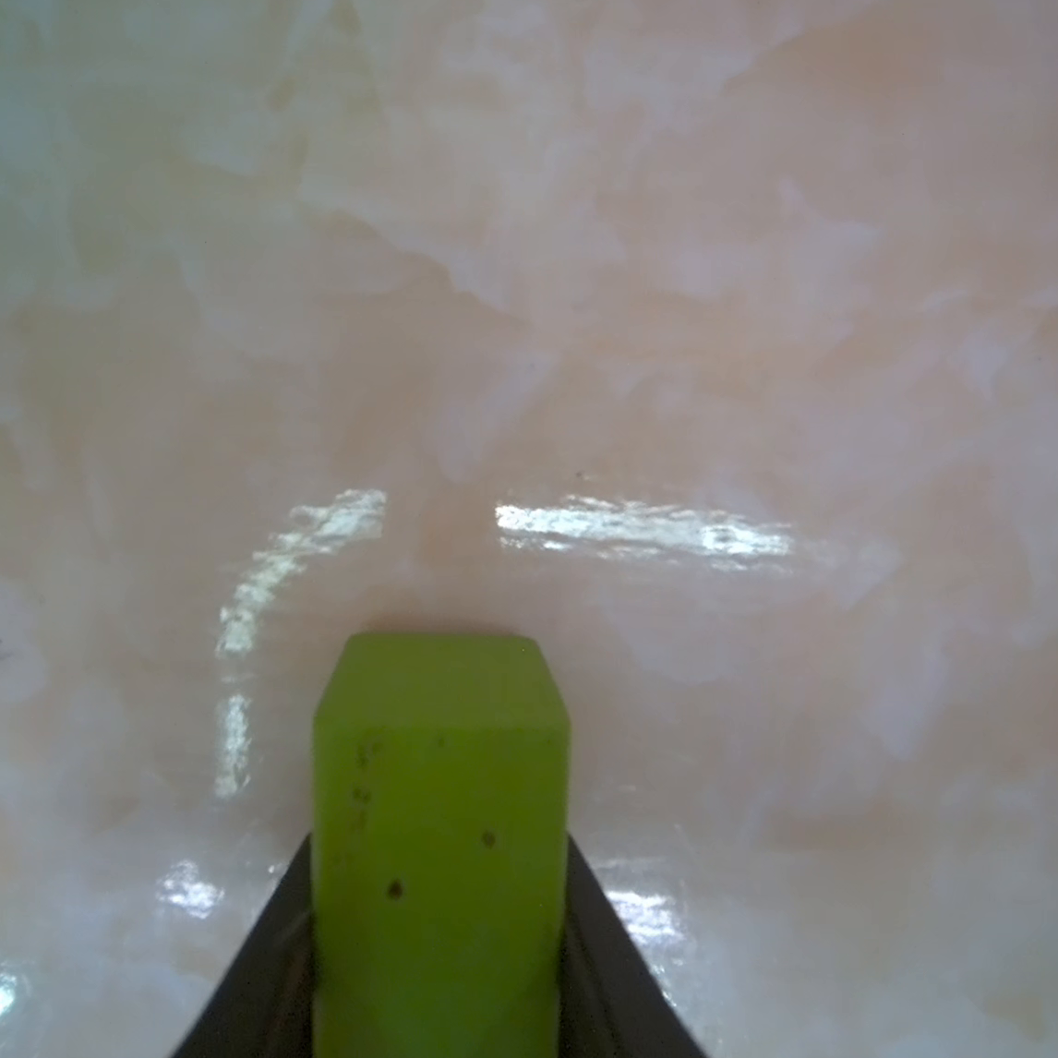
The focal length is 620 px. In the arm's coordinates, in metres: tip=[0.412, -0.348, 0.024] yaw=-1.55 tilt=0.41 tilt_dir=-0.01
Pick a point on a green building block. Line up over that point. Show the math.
Green building block: pixel (441, 810)
Where the gripper would land: (440, 857)
Error right in the image ~ -0.001 m
Error up in the image ~ 0.020 m
Image right, in the arm's axes = (cos(yaw), sin(yaw)) = (cos(-1.55), sin(-1.55)) = (0.021, -1.000)
Image up, in the arm's axes = (-sin(yaw), cos(yaw)) = (1.000, 0.021)
Move = error right * image right + error up * image up = -0.001 * (0.021, -1.000) + 0.020 * (1.000, 0.021) = (0.020, 0.001) m
Goal = tip + move = (0.412, -0.348) + (0.020, 0.001) = (0.432, -0.347) m
Distance to move = sqrt(0.020**2 + 0.001**2) = 0.02002 m
Lined up before the move (within 0.02 m)? 0.02002 >= 0.02, so no
